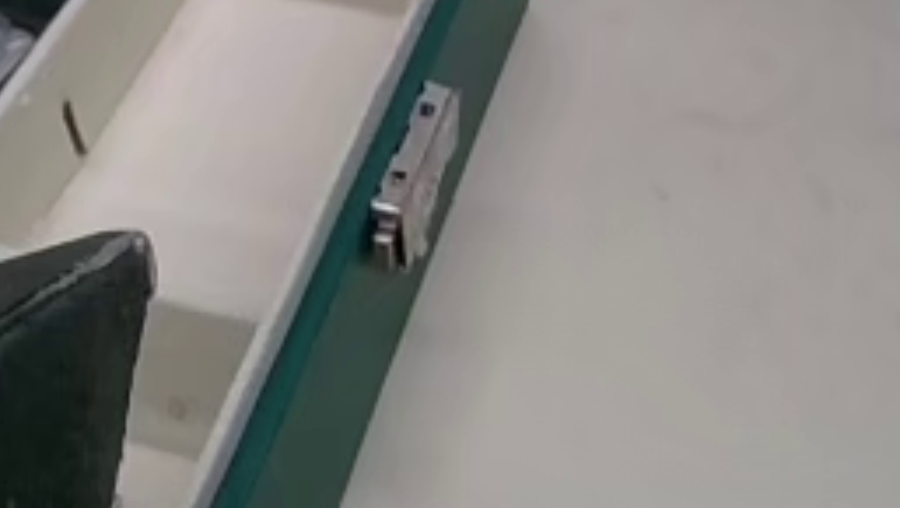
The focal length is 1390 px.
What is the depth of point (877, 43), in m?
0.348
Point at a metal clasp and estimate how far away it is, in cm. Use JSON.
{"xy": [404, 204], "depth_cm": 23.0}
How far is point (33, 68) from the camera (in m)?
0.278
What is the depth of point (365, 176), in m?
0.234
